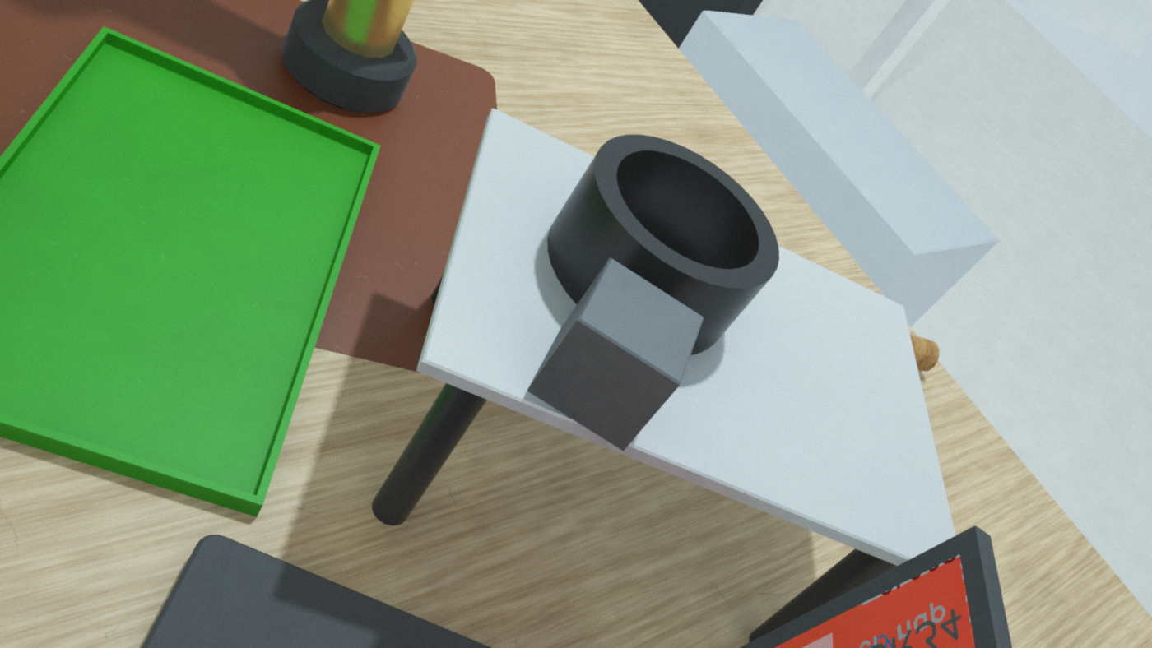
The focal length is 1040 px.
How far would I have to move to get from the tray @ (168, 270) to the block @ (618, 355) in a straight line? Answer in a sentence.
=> The distance of the tray @ (168, 270) from the block @ (618, 355) is about 265 mm.
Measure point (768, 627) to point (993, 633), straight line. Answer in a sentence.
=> The estimated distance from point (993, 633) to point (768, 627) is 215 mm.
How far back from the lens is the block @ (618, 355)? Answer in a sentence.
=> The camera is separated from the block @ (618, 355) by 397 mm.
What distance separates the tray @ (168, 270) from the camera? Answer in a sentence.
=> The picture puts the tray @ (168, 270) at a depth of 532 mm.
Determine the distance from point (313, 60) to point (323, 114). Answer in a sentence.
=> distance from point (313, 60) to point (323, 114) is roughly 35 mm
